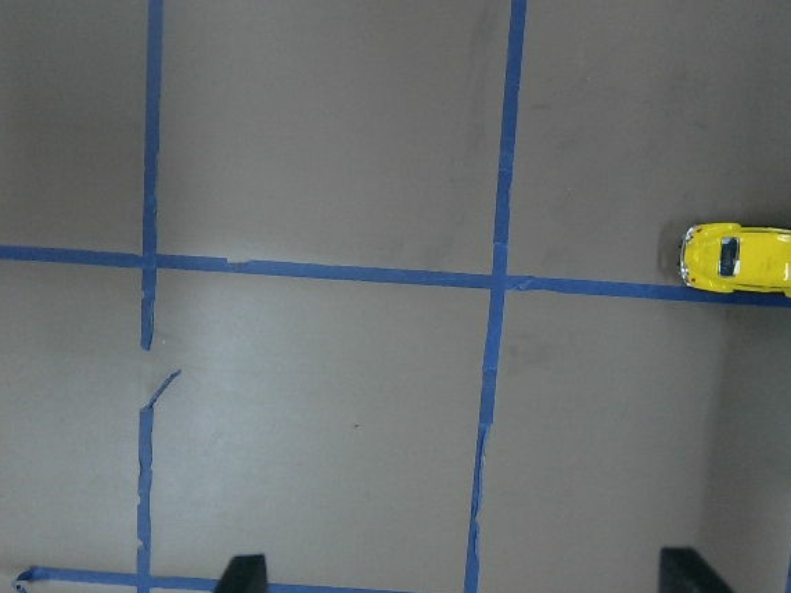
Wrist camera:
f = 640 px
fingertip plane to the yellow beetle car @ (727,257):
265 mm
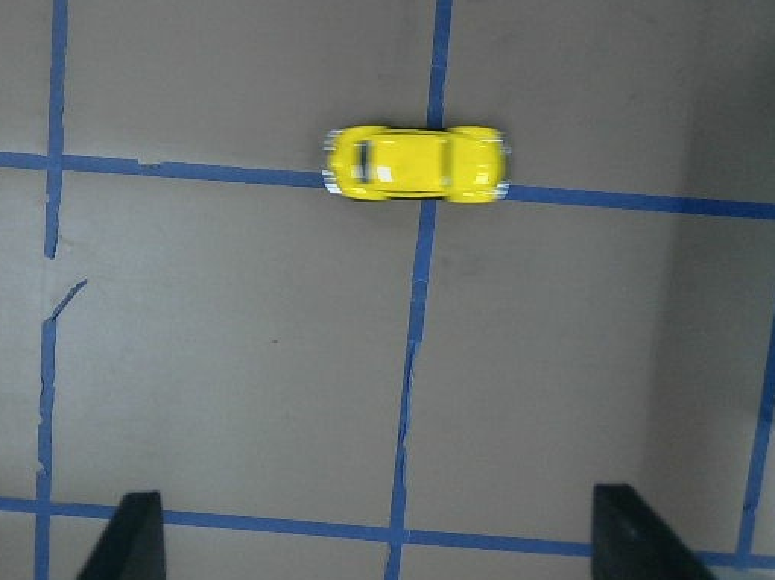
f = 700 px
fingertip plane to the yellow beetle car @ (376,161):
286 mm
